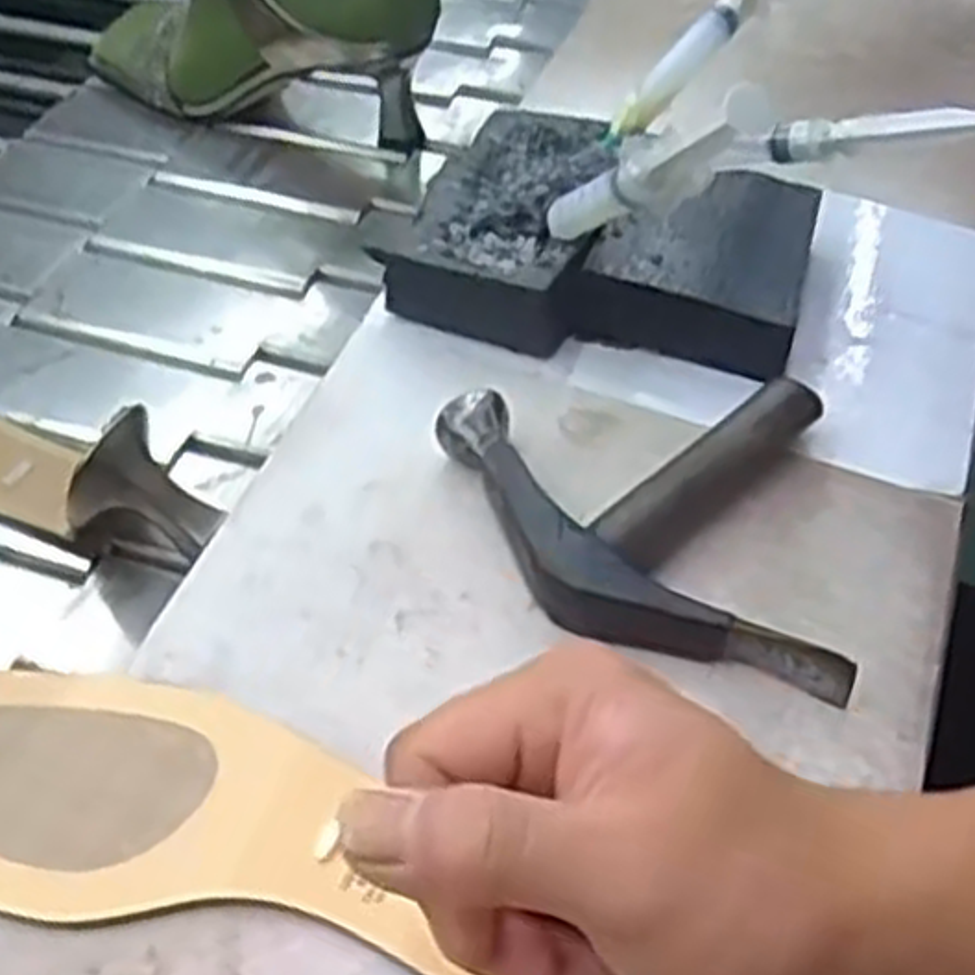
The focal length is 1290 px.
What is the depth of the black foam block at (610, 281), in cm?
55.0
